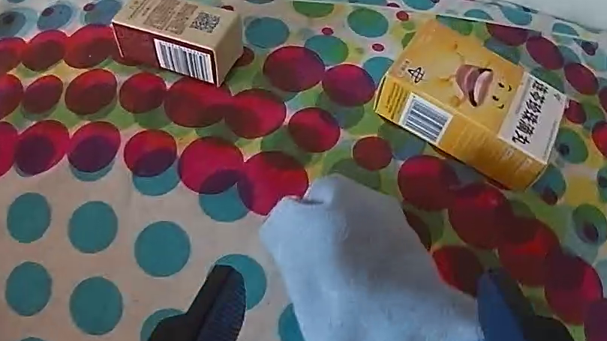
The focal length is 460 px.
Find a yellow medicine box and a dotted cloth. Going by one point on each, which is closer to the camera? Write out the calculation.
Yellow medicine box: pixel (448, 89), depth ≈ 20.8 cm
Dotted cloth: pixel (56, 194), depth ≈ 17.7 cm
Comparison: 17.7 < 20.8
Closer: dotted cloth
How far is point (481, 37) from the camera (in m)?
0.276
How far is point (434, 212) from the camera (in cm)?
20.8
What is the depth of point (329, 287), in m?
0.144
